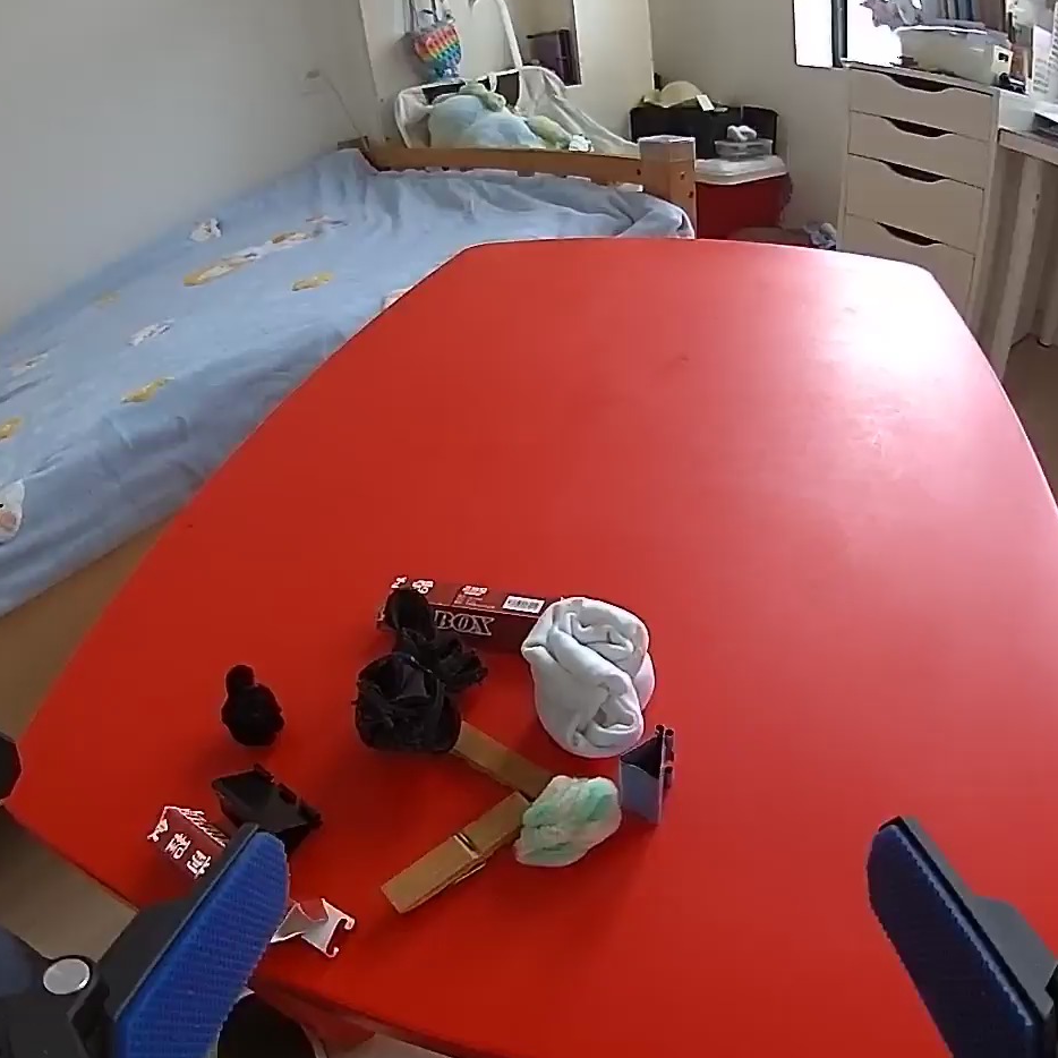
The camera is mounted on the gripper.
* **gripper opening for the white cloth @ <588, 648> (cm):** 4.2
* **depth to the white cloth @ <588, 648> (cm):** 23.9
